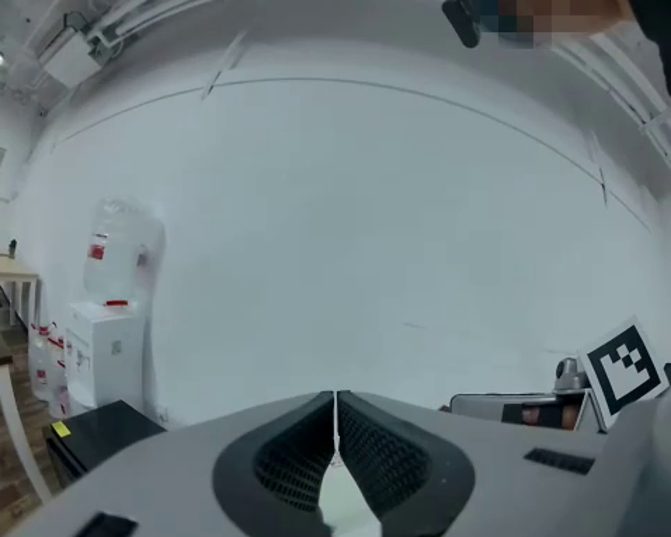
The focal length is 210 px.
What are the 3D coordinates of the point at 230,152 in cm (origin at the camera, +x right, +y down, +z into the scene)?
(-47.6, -54.5, 86.2)

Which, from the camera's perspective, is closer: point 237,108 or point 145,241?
point 145,241

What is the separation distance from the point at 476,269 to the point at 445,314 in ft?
0.732

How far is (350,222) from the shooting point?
79.6 centimetres

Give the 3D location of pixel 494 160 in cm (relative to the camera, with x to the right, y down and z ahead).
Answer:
(73.4, -51.5, 80.1)

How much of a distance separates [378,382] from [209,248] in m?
0.866

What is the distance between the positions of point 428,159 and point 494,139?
416 mm

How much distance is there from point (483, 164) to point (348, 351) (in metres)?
0.997

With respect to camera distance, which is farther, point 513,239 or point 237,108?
point 237,108

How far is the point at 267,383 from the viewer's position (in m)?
0.738

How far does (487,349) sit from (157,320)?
4.764 feet

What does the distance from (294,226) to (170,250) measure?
0.596 meters

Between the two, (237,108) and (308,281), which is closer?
(308,281)

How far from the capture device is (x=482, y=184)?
79.0 centimetres

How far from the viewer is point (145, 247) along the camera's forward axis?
77.6cm

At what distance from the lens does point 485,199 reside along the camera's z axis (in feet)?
2.566

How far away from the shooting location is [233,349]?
76.1cm

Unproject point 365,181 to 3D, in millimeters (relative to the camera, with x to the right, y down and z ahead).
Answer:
(119, -347, 812)

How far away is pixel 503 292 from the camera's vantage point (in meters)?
0.736

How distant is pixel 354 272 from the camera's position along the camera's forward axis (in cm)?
77.4

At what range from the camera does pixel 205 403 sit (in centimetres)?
73.8
